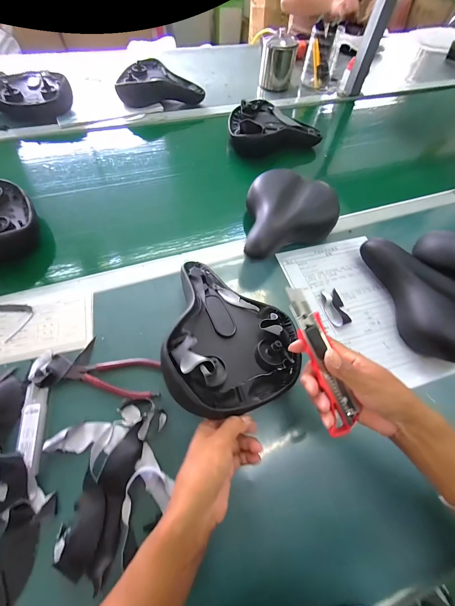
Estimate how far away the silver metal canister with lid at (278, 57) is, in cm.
84.2
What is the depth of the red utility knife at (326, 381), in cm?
27.6
